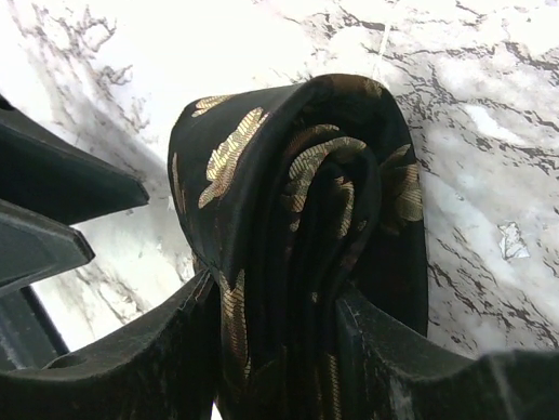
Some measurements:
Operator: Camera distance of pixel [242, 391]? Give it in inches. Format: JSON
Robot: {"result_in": 4.0}
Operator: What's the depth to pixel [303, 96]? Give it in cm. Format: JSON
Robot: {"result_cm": 10.6}
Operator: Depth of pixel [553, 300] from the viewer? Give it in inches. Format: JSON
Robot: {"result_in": 4.9}
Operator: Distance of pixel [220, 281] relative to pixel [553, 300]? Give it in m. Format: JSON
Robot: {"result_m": 0.101}
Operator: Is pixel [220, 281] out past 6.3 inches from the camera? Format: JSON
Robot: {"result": false}
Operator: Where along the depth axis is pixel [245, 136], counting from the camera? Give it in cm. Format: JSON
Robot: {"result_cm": 10.5}
